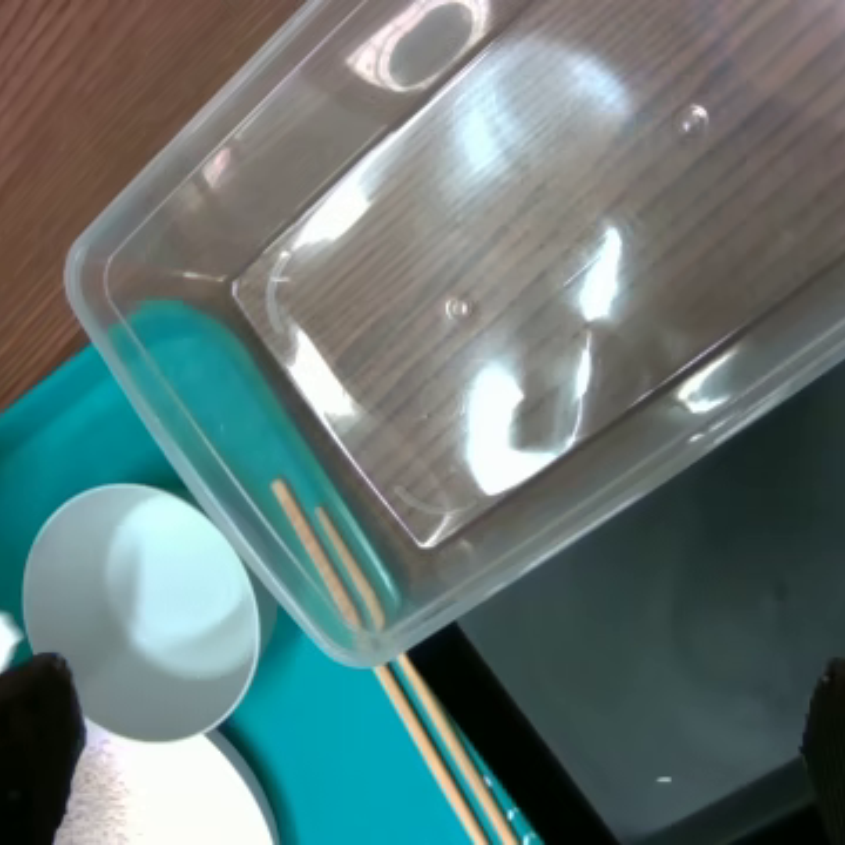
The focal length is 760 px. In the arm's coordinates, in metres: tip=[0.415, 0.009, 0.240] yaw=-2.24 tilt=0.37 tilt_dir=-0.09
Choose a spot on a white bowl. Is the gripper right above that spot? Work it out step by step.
White bowl: at (142, 602)
Spot straight below the gripper: (560, 434)
Offset right in the picture ≈ -0.207 m
Offset up in the picture ≈ -0.094 m
Picture right, in the arm's axes = (cos(yaw), sin(yaw)) = (cos(-2.24), sin(-2.24)) = (-0.620, -0.784)
Picture up, in the arm's axes = (-sin(yaw), cos(yaw)) = (0.784, -0.620)
Move = offset right × picture right + offset up × picture up = -0.207 × (-0.620, -0.784) + (-0.094) × (0.784, -0.620) = (0.055, 0.221) m
New position = tip + move = (0.415, 0.009) + (0.055, 0.221) = (0.470, 0.230) m
Length of the move = √(0.055² + 0.221²) = 0.228 m
Lined up (within 0.02 m)? 0.228 ≥ 0.02, so no
